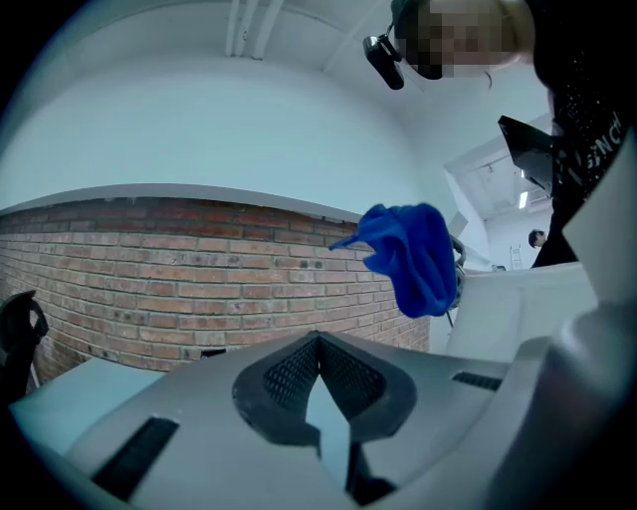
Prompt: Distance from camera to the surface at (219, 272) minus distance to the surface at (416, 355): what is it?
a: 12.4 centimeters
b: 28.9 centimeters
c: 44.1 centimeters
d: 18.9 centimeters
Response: c

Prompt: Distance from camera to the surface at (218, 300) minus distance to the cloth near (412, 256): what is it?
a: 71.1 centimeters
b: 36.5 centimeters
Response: b

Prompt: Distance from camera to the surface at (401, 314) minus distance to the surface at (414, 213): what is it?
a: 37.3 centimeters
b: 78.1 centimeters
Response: b

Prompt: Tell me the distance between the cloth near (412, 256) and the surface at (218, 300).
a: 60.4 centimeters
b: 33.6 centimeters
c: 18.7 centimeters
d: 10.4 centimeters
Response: a

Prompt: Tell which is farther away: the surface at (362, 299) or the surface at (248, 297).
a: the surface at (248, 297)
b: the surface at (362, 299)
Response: b

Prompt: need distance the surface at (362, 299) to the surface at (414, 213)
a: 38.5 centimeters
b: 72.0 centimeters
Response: b

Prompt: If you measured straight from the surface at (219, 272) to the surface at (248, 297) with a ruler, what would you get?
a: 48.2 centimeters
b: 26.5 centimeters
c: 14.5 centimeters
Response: c

